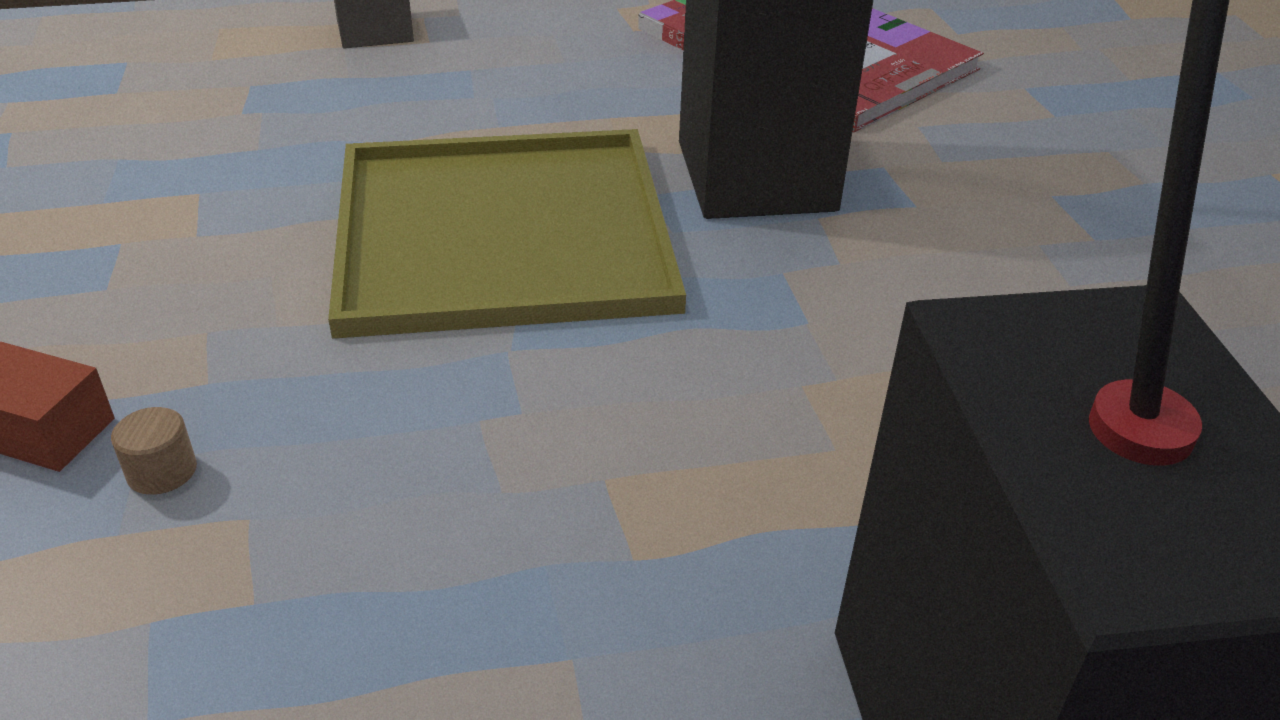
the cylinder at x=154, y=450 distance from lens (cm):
40
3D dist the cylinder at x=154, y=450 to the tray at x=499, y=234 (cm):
20
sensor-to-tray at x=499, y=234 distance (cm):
55
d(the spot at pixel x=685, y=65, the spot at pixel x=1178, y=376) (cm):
37
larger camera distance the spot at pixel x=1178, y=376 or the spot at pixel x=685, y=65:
spot at pixel x=685, y=65
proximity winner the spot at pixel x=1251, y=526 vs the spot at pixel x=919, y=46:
spot at pixel x=1251, y=526
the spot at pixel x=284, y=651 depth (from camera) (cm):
37
